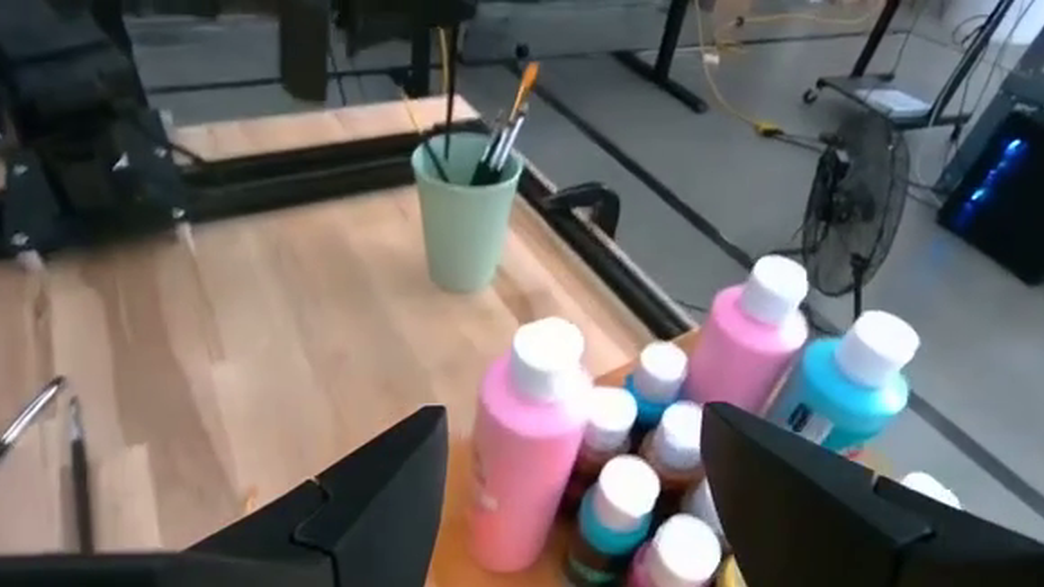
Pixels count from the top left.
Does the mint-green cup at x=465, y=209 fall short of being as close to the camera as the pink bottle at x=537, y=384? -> Yes
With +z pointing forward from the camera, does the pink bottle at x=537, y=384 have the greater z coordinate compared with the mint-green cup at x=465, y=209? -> No
